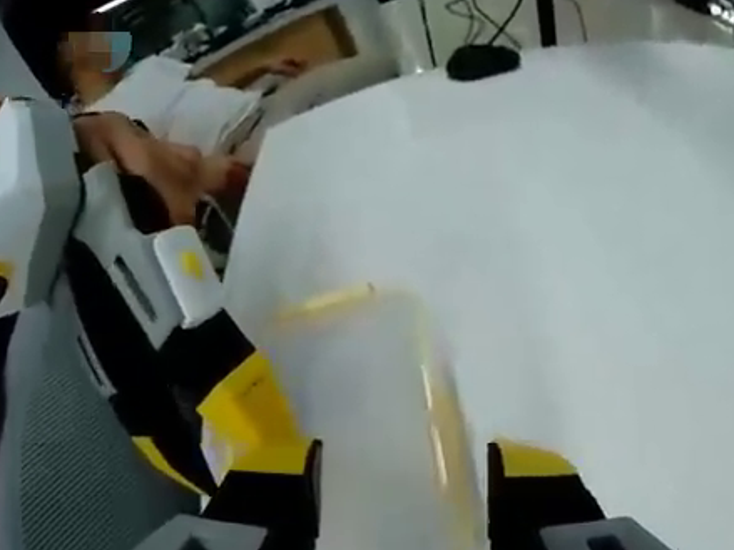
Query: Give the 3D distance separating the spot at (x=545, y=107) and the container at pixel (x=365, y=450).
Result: Straight line: 0.357 m.
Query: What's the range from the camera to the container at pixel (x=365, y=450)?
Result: About 0.195 m from the camera.
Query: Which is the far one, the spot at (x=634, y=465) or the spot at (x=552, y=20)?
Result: the spot at (x=552, y=20)
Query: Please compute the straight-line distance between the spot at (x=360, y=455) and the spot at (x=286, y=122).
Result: Estimated: 0.466 m.
